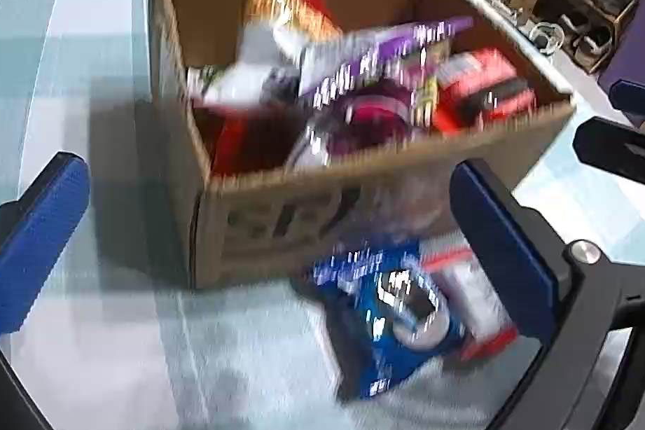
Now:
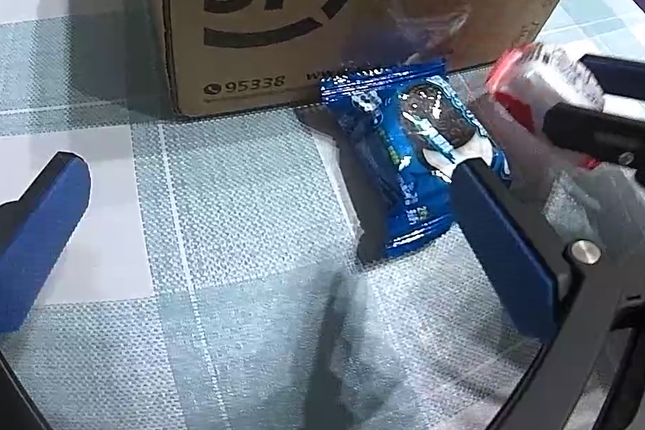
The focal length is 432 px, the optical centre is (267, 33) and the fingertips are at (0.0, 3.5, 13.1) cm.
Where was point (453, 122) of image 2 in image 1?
[420, 300]
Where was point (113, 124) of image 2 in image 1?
[138, 292]
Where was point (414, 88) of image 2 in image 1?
[389, 272]
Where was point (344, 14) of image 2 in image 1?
[335, 232]
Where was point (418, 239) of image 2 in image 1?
[385, 386]
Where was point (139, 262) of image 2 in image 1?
[167, 403]
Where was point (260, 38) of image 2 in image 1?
[268, 251]
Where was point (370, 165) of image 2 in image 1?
[350, 332]
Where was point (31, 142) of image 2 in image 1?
[69, 306]
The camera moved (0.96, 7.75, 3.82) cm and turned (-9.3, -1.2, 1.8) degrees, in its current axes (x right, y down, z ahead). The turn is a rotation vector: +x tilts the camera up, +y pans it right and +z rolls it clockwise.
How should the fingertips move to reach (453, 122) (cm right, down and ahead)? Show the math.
In image 1: (420, 300)
Lens distortion: too large to triangulate
Depth by eye: about 19.0 cm
Right of the camera: about 8.9 cm
Down from the camera: about 4.3 cm
Offset = (right, down, depth) - fingertips = (8.9, 4.3, 19.0) - (0.0, 3.5, 13.1) = (8.9, 0.8, 5.9) cm
Between the fingers? no
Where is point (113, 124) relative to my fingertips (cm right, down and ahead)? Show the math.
In image 1: (138, 292)
Lens distortion: too large to triangulate
Depth by eye: about 21.0 cm
Right of the camera: about -8.0 cm
Down from the camera: about 4.7 cm
Offset = (right, down, depth) - fingertips = (-8.0, 4.7, 21.0) - (0.0, 3.5, 13.1) = (-8.0, 1.2, 7.9) cm
Between the fingers? no
